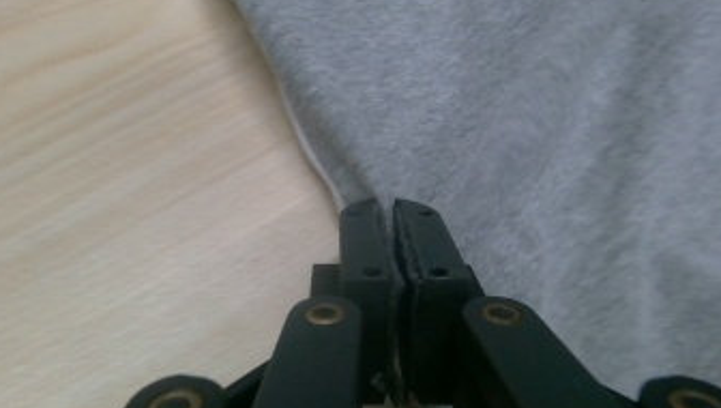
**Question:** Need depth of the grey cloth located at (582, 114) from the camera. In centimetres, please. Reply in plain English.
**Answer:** In this image, the depth of the grey cloth located at (582, 114) is roughly 13.1 cm.

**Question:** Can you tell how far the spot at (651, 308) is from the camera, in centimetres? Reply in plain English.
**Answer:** The camera sees the spot at (651, 308) at a depth of 10.4 cm.

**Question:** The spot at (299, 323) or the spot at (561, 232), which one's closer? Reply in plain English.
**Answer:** Between the spot at (561, 232) and the spot at (299, 323), the lens is nearest to the spot at (299, 323).

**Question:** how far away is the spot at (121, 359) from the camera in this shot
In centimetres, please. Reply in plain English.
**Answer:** Judging by eye, the spot at (121, 359) is 10.0 cm from the camera.

